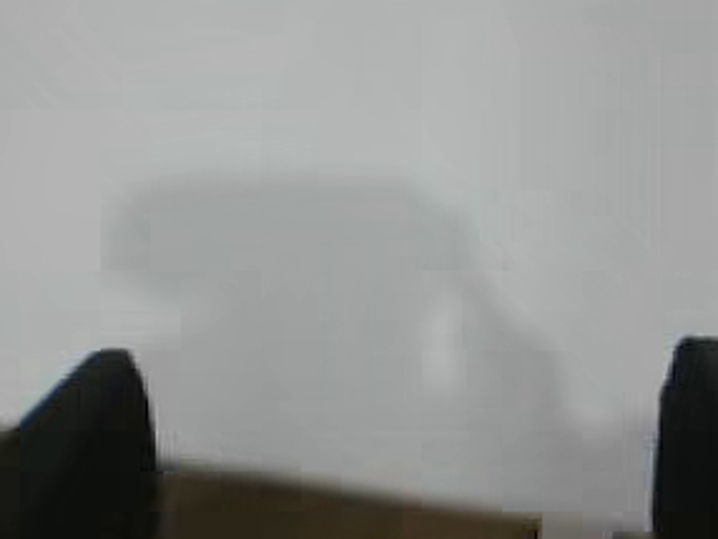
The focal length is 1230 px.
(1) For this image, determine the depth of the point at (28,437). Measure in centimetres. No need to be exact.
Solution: 10
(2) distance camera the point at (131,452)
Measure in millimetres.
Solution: 111
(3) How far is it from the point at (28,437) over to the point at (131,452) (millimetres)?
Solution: 12
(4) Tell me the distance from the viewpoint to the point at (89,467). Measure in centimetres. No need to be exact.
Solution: 10
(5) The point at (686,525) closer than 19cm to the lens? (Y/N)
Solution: Y
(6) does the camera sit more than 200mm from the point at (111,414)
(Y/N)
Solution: N
